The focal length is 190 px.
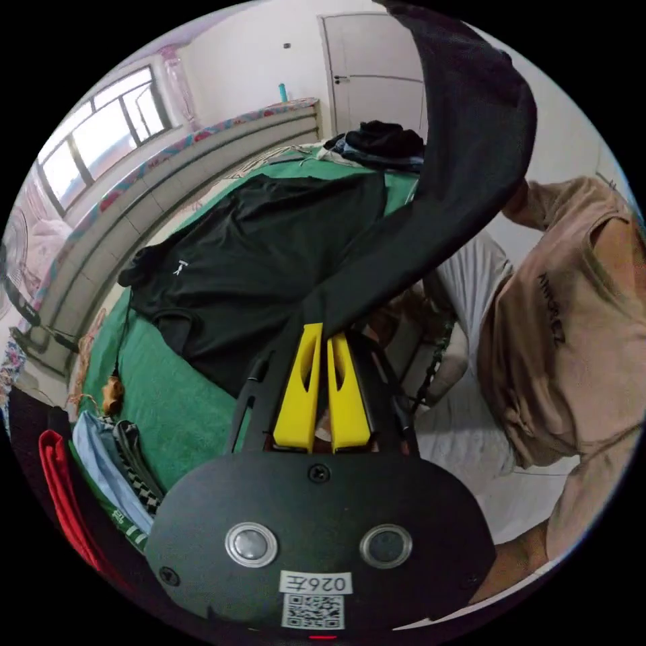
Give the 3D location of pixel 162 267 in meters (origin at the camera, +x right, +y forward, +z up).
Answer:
(-0.466, 0.395, 0.172)

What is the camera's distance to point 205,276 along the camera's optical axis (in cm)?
36.0

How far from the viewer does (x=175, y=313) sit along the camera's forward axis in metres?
0.317

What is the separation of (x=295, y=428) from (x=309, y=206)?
53.5 cm

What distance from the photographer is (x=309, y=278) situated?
33.6 centimetres

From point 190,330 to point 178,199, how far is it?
1263 mm

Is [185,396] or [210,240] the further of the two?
[210,240]

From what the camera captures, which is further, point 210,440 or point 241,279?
point 241,279

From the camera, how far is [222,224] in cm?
43.5

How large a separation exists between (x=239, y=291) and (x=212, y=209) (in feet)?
1.455

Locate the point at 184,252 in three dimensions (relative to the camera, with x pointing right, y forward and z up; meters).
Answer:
(-0.393, 0.408, 0.208)

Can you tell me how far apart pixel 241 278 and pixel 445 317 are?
0.525m

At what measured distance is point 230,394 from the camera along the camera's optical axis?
264mm

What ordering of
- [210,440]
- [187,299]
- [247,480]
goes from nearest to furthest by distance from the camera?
[247,480] → [210,440] → [187,299]

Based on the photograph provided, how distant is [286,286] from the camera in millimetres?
330

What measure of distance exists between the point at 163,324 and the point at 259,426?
41.5cm

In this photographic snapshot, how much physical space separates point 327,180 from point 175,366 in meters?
0.660

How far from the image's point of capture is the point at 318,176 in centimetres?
55.7

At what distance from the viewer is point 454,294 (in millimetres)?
386

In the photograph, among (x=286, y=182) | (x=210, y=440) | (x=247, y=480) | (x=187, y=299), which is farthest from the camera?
(x=286, y=182)

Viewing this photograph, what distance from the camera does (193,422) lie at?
9.66 inches

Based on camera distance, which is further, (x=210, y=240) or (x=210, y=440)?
(x=210, y=240)

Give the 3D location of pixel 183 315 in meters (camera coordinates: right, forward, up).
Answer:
(-0.289, 0.315, 0.025)
